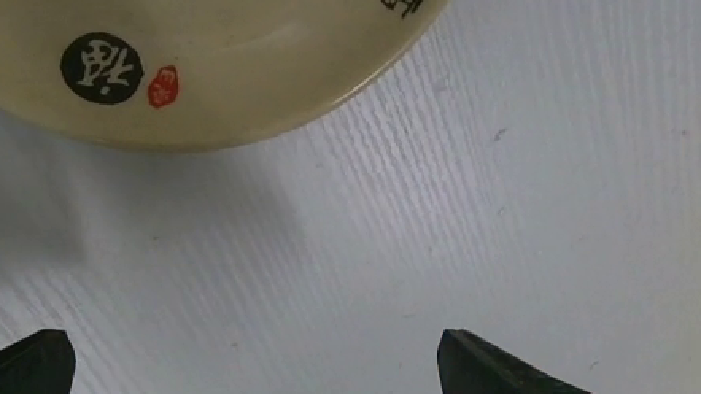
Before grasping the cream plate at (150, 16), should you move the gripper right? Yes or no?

No.

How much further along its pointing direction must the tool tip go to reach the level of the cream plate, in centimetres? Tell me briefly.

Something like 5.3 cm.

